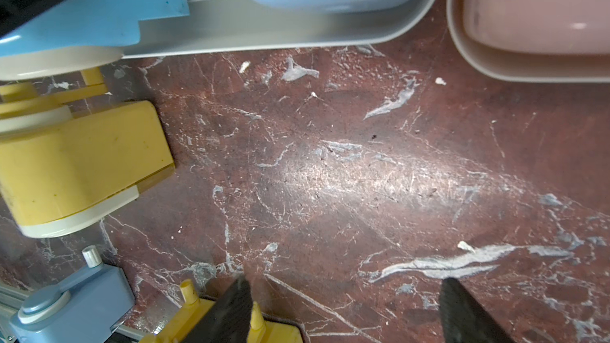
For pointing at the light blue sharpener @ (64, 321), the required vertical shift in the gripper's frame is down.
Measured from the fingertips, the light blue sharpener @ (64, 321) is 342 millimeters away.
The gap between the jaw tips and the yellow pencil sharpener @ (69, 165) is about 182 millimeters.
